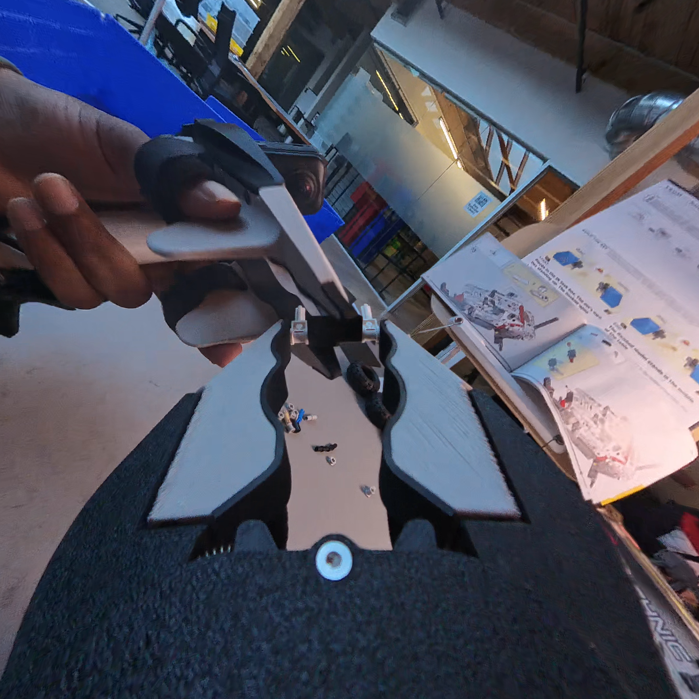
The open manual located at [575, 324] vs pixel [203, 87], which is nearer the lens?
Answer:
Should be the open manual located at [575, 324].
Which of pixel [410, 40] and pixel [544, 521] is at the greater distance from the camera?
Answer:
That would be pixel [410, 40].
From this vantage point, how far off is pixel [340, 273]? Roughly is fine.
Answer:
3.9 m, roughly.
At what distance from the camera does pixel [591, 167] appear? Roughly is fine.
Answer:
3.3 m from the camera.
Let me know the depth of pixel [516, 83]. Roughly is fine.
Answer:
Pixel [516, 83] sits about 3.8 m away.
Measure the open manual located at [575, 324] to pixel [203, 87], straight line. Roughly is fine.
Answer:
~3.6 m
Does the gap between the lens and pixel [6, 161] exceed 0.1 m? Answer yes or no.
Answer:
Yes.
